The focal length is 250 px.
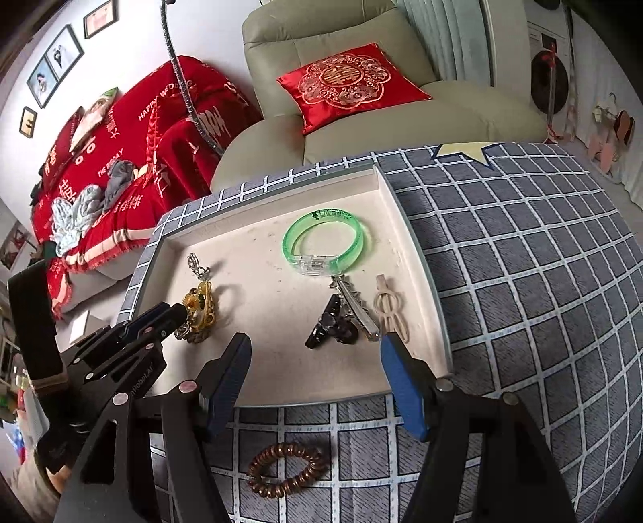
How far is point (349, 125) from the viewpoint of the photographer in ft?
1.893

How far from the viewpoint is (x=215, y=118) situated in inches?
33.39

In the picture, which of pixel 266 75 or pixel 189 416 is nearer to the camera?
pixel 189 416

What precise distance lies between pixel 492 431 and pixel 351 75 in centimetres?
88.0

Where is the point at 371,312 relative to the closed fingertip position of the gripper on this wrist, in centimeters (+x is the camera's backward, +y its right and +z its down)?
(-5.5, 4.2, -0.8)

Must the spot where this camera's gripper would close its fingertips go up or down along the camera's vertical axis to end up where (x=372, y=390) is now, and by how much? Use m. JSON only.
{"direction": "down", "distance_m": 0.042}

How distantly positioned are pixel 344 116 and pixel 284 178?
0.444m

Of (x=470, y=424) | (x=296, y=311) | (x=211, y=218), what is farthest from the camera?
(x=211, y=218)

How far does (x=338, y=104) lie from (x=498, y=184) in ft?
1.860

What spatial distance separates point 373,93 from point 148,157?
0.920 meters

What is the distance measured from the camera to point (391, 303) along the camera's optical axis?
0.182 m

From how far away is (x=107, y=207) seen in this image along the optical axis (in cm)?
94.7

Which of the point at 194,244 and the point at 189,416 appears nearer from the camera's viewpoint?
the point at 189,416

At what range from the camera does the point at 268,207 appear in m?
0.272

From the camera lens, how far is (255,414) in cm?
16.6

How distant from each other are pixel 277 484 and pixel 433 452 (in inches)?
5.61

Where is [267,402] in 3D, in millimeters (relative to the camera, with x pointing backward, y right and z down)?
(-167, -36, 97)

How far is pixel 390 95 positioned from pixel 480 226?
0.619 metres

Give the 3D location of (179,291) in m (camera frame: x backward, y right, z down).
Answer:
(-0.265, -0.162, 0.020)

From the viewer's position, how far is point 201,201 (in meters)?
0.371

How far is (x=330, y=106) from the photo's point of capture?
0.605 meters

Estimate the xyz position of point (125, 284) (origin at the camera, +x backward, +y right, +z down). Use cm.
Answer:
(-132.3, -129.1, 6.4)

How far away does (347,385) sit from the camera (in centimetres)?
16.0

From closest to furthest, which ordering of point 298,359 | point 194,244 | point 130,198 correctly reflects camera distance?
point 298,359 < point 194,244 < point 130,198

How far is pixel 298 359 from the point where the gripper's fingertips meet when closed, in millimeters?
59

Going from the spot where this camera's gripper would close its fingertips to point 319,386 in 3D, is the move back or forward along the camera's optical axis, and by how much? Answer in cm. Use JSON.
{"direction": "forward", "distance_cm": 3.5}

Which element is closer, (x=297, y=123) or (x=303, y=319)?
(x=303, y=319)
